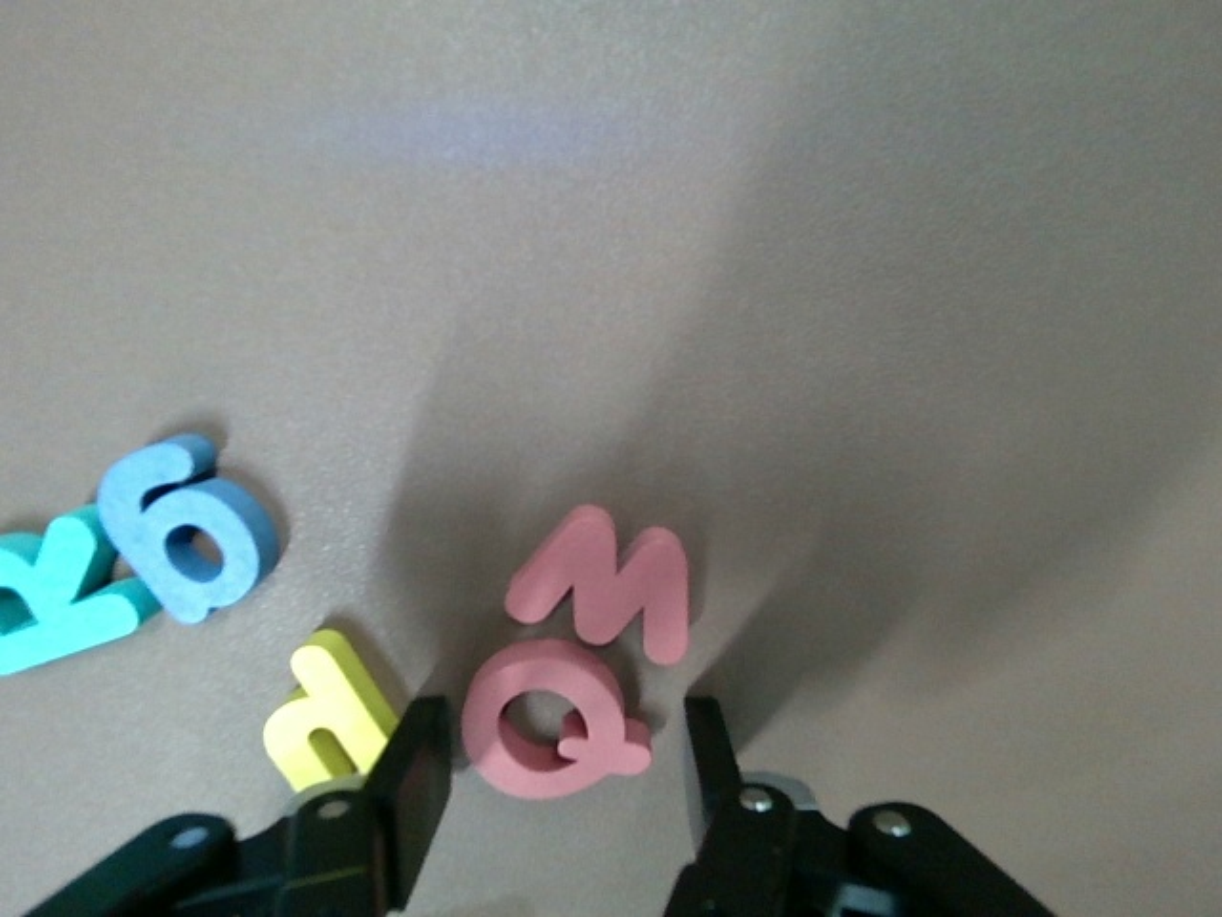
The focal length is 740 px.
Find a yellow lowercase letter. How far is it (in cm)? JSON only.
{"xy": [329, 709], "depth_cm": 14.3}
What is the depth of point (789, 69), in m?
0.122
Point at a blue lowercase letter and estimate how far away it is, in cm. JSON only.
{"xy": [188, 533], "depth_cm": 13.9}
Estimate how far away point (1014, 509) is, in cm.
14.2
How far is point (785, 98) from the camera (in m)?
0.123
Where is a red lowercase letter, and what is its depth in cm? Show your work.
Location: (608, 583)
Edge pixels: (533, 556), (687, 605)
Size in pixels = √((687 − 533)² + (605 − 556)²) = 162 px
Actual size ≈ 3.0 cm
Distance = focal length × actual size ÷ size in pixels = 740 × 3.0 ÷ 162 = 13.7 cm
